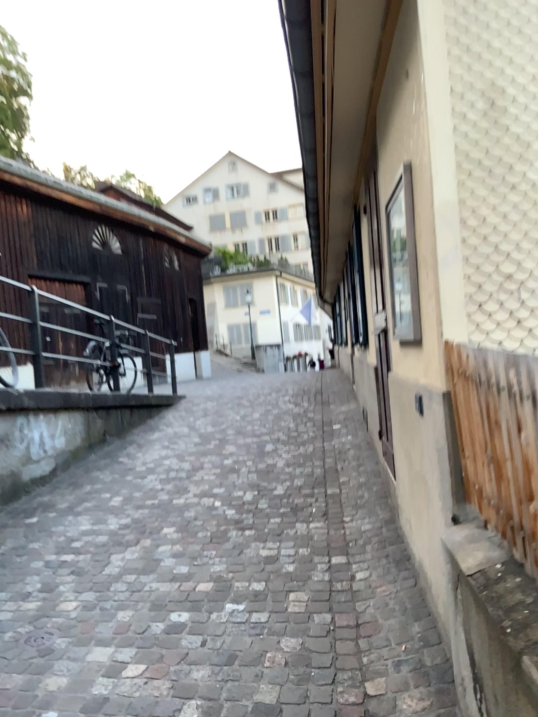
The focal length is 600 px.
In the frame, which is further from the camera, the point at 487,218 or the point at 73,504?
the point at 73,504

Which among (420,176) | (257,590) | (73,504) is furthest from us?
(73,504)

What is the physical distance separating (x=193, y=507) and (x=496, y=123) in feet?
10.8

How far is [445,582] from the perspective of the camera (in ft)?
6.19

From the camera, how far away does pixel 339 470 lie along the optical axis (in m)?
4.97

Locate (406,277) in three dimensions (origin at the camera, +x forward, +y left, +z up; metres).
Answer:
(2.66, -0.61, 0.32)

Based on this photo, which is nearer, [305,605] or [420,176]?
[420,176]

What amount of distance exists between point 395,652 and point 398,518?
1.21 m

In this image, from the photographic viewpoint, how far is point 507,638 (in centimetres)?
130

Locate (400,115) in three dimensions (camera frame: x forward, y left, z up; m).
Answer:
(2.53, -0.56, 0.99)

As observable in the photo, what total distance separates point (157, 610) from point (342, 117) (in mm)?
3158

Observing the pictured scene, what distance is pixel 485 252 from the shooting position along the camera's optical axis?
199 cm

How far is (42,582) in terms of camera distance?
324 cm

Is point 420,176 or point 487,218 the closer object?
point 487,218

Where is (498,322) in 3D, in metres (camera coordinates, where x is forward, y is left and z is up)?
(1.99, -0.76, 0.09)

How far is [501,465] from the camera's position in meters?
1.57

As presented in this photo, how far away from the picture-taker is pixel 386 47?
2807mm

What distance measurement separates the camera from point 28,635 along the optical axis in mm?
2705

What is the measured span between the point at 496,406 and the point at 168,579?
2234mm

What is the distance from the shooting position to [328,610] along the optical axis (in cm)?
270

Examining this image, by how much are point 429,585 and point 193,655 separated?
100cm

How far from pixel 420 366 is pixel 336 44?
5.16ft

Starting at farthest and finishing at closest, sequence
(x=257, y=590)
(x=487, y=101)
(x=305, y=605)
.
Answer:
(x=257, y=590)
(x=305, y=605)
(x=487, y=101)
